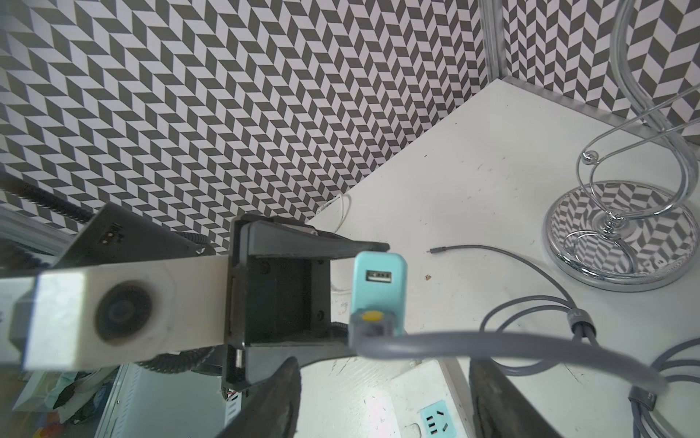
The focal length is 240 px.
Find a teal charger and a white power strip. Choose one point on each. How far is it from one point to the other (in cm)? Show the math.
Teal charger: pixel (380, 268), depth: about 11.3 cm
White power strip: pixel (438, 387), depth: about 7.5 cm
Difference across the image: about 3.2 cm
Depth difference = 11.3 - 7.5 = 3.8 cm
Straight-line distance = sqrt(difference across the image^2 + depth difference^2) = sqrt(3.2^2 + 3.8^2) = 5.0 cm
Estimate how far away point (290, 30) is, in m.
0.45
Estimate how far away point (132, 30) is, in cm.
38.5
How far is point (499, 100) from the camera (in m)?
0.56
